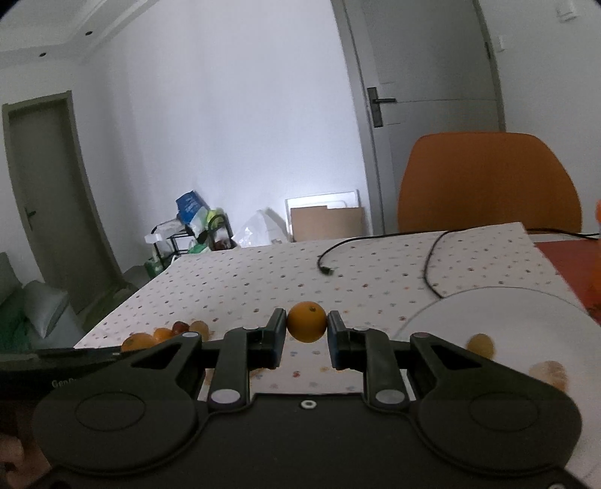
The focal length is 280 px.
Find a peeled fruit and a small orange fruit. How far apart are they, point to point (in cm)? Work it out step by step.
Peeled fruit: at (138, 340), depth: about 19.8 cm
Small orange fruit: at (307, 319), depth: about 12.6 cm
Gap across the image: about 15.1 cm
Depth gap = 19.8 - 12.6 = 7.2 cm
Total distance = sqrt(gap across the image^2 + depth gap^2) = sqrt(15.1^2 + 7.2^2) = 16.7 cm
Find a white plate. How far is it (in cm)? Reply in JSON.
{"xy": [530, 326], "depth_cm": 19.5}
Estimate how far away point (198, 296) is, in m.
0.421
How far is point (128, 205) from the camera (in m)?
2.220
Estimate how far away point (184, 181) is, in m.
1.970
